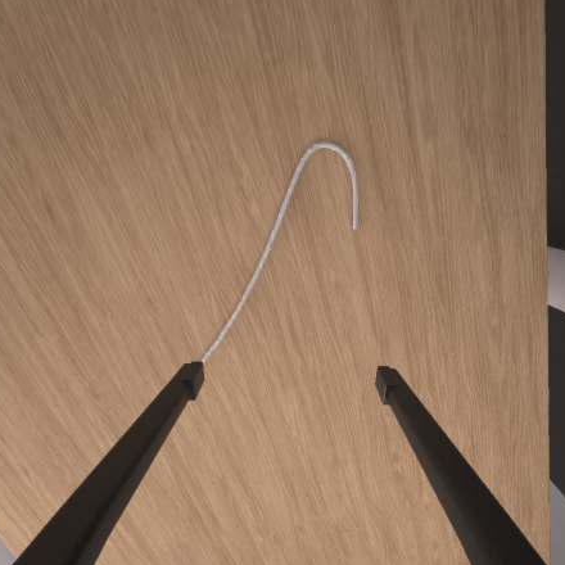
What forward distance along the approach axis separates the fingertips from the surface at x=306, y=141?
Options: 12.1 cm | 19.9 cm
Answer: 19.9 cm
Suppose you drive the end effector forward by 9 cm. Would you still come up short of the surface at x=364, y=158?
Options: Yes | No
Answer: Yes
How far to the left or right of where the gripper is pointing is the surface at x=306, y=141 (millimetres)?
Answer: 13 mm to the right
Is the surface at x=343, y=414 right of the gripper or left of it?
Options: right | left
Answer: right
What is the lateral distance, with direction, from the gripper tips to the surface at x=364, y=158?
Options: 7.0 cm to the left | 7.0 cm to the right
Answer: 7.0 cm to the right
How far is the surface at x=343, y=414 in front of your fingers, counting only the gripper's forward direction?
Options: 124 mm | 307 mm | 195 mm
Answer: 195 mm
